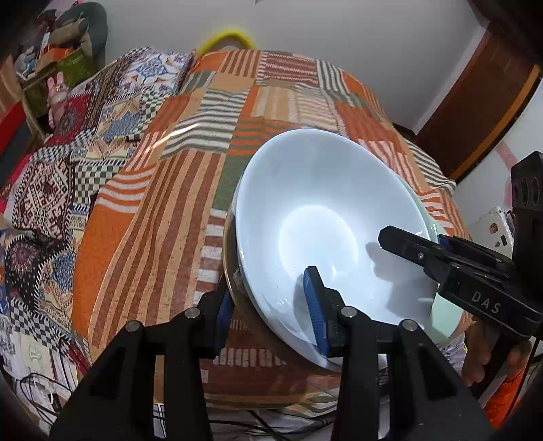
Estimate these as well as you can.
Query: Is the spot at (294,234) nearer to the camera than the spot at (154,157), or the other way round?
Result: spot at (294,234)
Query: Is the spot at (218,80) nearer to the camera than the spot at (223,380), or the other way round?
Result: spot at (223,380)
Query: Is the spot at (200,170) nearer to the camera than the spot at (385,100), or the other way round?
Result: spot at (200,170)
